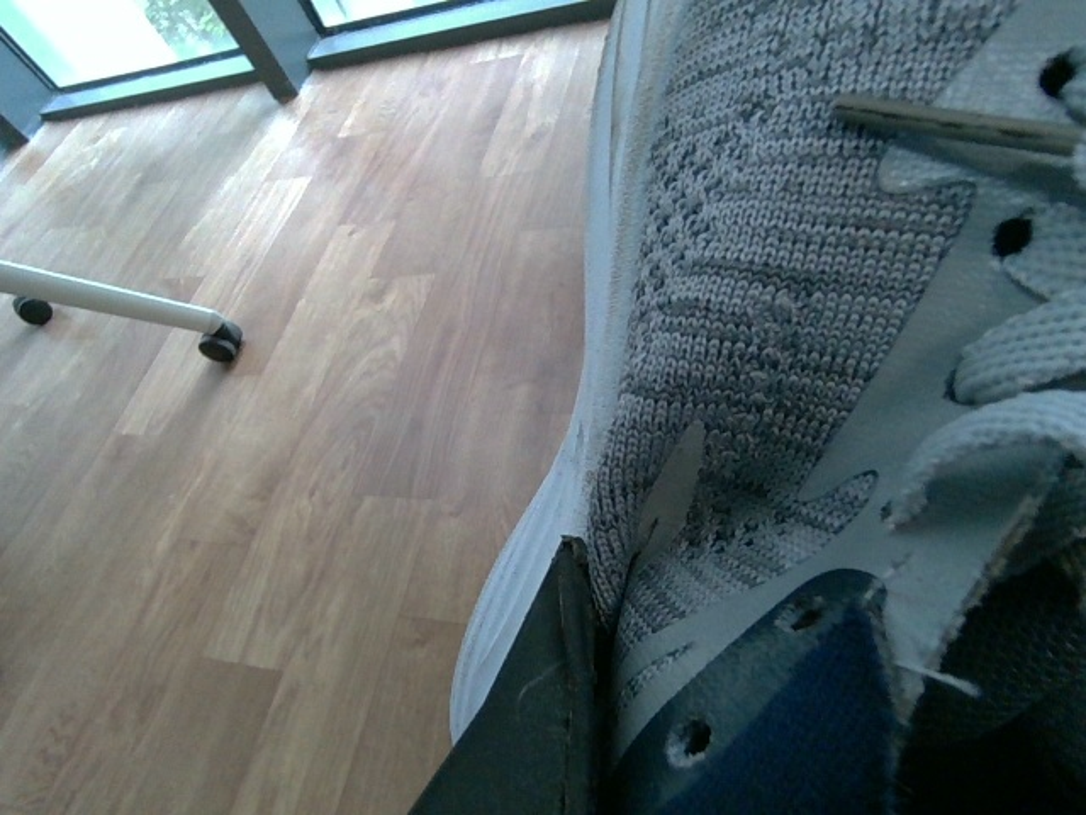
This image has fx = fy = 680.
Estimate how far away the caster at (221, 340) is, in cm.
100.4
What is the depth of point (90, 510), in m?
0.905
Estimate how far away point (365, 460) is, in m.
0.779
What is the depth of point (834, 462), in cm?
7.7
